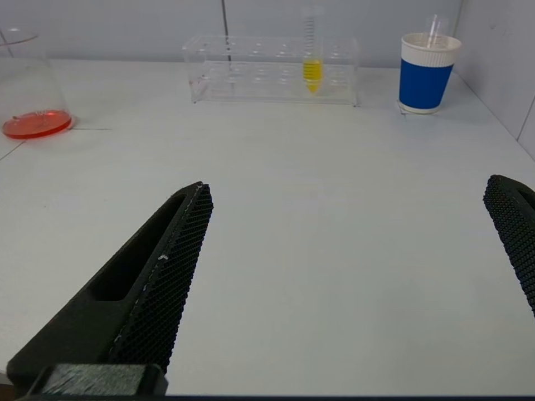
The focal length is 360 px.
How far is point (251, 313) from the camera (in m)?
0.246
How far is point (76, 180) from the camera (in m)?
0.361
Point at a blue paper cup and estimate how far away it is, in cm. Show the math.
Pixel: (427, 62)
Edges: (427, 113), (431, 47)
Apparent span = sqrt((431 - 427)^2 + (113 - 47)^2) = 66 px
Physical span: about 8.8 cm
Depth = focal length * physical span / apparent span = 360 * 8.8 / 66 = 48.0 cm
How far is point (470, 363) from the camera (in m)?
0.221
